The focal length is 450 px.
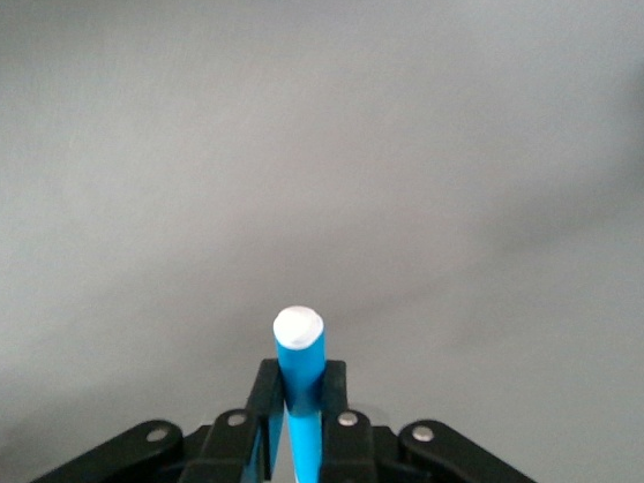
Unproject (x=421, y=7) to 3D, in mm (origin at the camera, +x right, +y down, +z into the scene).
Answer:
(62, -146, 274)

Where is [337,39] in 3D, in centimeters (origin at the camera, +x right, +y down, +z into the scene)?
(1.0, -13.0, 28.5)

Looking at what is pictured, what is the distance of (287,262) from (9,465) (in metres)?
0.36

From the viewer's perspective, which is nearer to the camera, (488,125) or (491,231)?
(488,125)

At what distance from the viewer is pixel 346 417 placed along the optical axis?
0.391 feet

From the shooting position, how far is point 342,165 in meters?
0.31

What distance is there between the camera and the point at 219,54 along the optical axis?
296mm

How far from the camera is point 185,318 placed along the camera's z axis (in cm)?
36.4

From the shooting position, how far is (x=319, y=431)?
157mm

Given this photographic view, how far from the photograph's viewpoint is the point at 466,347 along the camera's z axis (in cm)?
34.5

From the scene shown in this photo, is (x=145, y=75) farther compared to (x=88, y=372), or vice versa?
(x=88, y=372)

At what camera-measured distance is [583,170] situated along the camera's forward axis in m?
0.29

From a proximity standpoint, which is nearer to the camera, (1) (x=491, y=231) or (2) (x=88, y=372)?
(1) (x=491, y=231)

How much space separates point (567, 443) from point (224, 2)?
42.2 centimetres

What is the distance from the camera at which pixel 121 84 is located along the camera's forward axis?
12.15 inches

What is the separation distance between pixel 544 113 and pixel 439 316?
160mm

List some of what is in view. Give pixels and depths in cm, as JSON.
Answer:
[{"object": "blue marker", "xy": [299, 363], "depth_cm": 13.6}]

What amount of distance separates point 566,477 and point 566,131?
28.8cm
